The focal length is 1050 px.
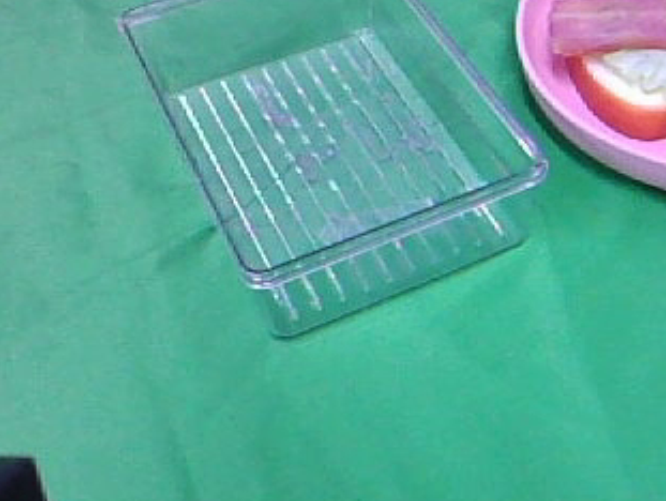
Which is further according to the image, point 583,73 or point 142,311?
point 583,73

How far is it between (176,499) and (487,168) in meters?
0.200

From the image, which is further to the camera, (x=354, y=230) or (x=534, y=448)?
(x=354, y=230)

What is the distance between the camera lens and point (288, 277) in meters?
0.408

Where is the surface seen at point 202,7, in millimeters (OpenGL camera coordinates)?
(-63, 120, -532)

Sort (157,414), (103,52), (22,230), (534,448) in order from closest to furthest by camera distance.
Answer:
(534,448)
(157,414)
(22,230)
(103,52)

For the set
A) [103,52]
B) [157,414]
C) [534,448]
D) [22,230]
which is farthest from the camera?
[103,52]

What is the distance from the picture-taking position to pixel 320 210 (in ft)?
1.604

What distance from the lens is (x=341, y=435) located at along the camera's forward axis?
412mm

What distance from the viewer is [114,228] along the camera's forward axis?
0.498 meters

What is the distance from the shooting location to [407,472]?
1.307ft

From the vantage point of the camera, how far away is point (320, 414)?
0.419m

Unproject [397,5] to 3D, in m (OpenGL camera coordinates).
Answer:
(0.032, 0.123, -0.529)

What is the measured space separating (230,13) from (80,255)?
5.70 inches

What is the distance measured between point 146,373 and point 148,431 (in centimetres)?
2.7

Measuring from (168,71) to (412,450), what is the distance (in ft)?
0.813

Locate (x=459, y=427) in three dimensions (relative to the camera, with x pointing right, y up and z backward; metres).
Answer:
(0.049, -0.069, -0.408)

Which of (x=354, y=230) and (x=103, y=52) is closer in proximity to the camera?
(x=354, y=230)

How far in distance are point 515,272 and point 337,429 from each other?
105 mm

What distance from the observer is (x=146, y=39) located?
53.1 cm

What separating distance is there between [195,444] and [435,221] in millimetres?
127

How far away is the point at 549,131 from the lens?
507mm

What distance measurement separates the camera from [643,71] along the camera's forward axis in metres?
0.489
